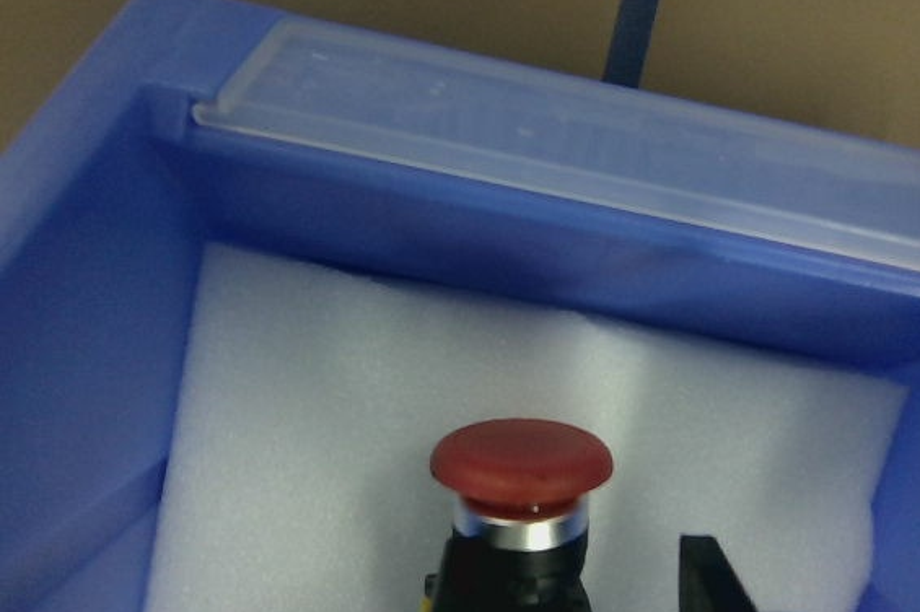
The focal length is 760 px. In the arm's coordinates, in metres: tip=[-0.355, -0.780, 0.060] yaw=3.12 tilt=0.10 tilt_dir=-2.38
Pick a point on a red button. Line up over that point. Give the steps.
Red button: pixel (518, 469)
Going straight down, the gripper lands at: (580, 582)
Error right in the picture ~ -0.013 m
Error up in the picture ~ 0.027 m
Picture right, in the arm's axes = (cos(yaw), sin(yaw)) = (cos(3.12), sin(3.12)) = (-1.000, 0.022)
Picture up, in the arm's axes = (-sin(yaw), cos(yaw)) = (-0.022, -1.000)
Move = error right * picture right + error up * picture up = -0.013 * (-1.000, 0.022) + 0.027 * (-0.022, -1.000) = (0.012, -0.027) m
Goal = tip + move = (-0.355, -0.780) + (0.012, -0.027) = (-0.343, -0.807) m
Length of the move = sqrt(0.012**2 + (-0.027)**2) = 0.030 m
Lined up already (within 0.02 m)? 0.030 >= 0.02, so no
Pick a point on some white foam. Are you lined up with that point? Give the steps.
White foam: pixel (305, 515)
Going straight down, the gripper lands at: (580, 582)
Error right in the picture ~ -0.063 m
Error up in the picture ~ 0.010 m
Picture right, in the arm's axes = (cos(yaw), sin(yaw)) = (cos(3.12), sin(3.12)) = (-1.000, 0.022)
Picture up, in the arm's axes = (-sin(yaw), cos(yaw)) = (-0.022, -1.000)
Move = error right * picture right + error up * picture up = -0.063 * (-1.000, 0.022) + 0.010 * (-0.022, -1.000) = (0.063, -0.011) m
Goal = tip + move = (-0.355, -0.780) + (0.063, -0.011) = (-0.292, -0.791) m
Length of the move = sqrt(0.063**2 + (-0.011)**2) = 0.064 m
Lined up (within 0.02 m)? 0.064 >= 0.02, so no
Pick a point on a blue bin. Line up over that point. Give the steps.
Blue bin: pixel (219, 119)
Going straight down, the gripper lands at: (580, 582)
Error right in the picture ~ -0.065 m
Error up in the picture ~ 0.095 m
Picture right, in the arm's axes = (cos(yaw), sin(yaw)) = (cos(3.12), sin(3.12)) = (-1.000, 0.022)
Picture up, in the arm's axes = (-sin(yaw), cos(yaw)) = (-0.022, -1.000)
Move = error right * picture right + error up * picture up = -0.065 * (-1.000, 0.022) + 0.095 * (-0.022, -1.000) = (0.063, -0.096) m
Goal = tip + move = (-0.355, -0.780) + (0.063, -0.096) = (-0.292, -0.876) m
Length of the move = sqrt(0.063**2 + (-0.096)**2) = 0.115 m
Lined up already (within 0.02 m)? 0.115 >= 0.02, so no
